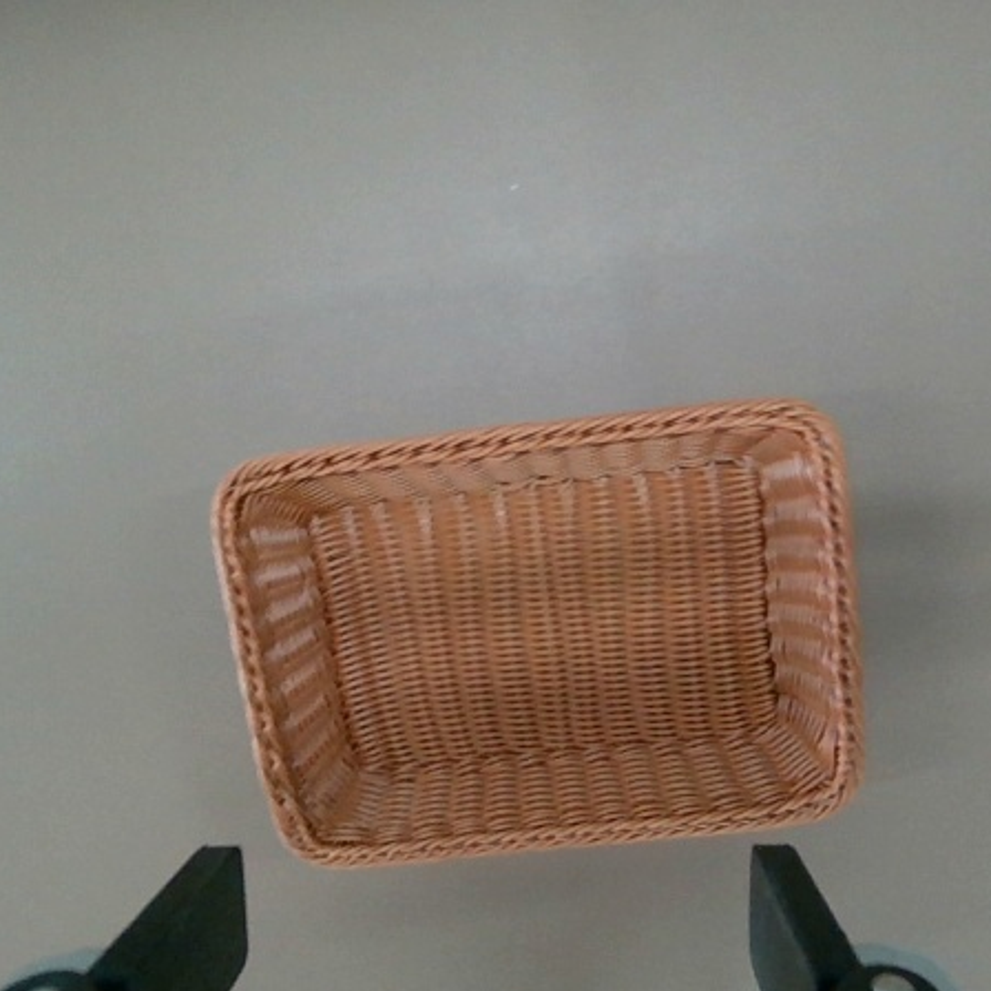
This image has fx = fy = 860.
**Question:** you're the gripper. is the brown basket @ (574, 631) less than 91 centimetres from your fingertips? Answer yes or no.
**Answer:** yes

